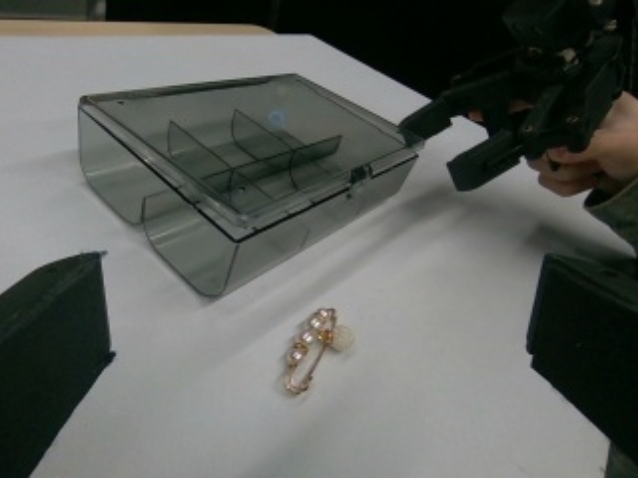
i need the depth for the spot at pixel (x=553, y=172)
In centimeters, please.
roughly 34.4 centimeters
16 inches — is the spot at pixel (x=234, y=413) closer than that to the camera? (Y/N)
Y
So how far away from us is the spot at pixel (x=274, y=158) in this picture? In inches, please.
roughly 10.8 inches
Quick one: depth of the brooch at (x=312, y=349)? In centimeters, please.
roughly 20.1 centimeters
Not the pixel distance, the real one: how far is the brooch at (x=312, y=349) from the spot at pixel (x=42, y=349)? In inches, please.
roughly 5.8 inches
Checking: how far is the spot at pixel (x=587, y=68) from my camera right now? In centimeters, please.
roughly 28.0 centimeters
